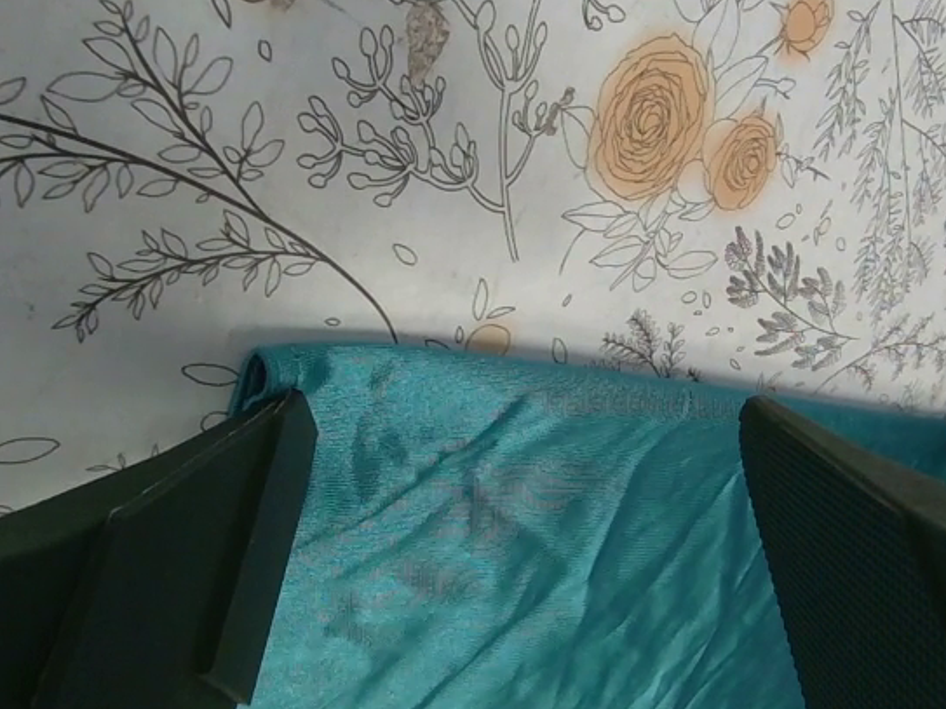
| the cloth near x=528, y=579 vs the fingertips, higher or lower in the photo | lower |
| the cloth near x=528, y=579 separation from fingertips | 4.1in |
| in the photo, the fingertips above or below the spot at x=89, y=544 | above |
